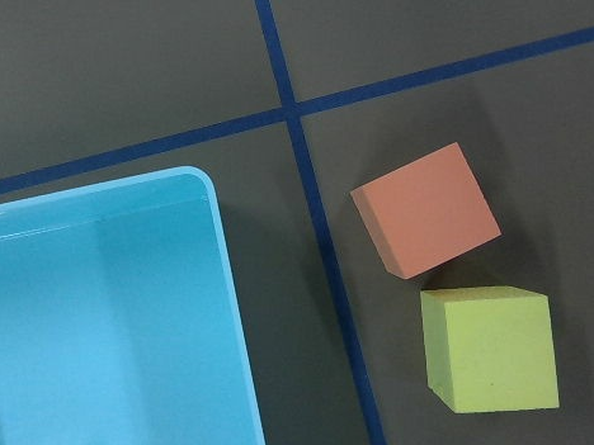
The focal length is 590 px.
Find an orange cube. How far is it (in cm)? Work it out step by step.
Location: (427, 213)
Edge pixels: (403, 166), (447, 259)
Size in the image = √((447 − 403)² + (259 − 166)²) = 103 px
Physical size ≈ 6.0 cm
Distance from the camera = focal length × physical size ÷ size in the image = 590 × 6.0 ÷ 103 = 34.4 cm
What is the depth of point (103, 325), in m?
0.405
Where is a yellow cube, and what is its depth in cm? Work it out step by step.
Location: (488, 334)
Edge pixels: (426, 354), (551, 344)
Size in the image = √((551 − 426)² + (354 − 344)²) = 125 px
Physical size ≈ 7.8 cm
Distance from the camera = focal length × physical size ÷ size in the image = 590 × 7.8 ÷ 125 = 36.8 cm
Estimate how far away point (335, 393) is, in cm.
40.2
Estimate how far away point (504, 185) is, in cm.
40.6
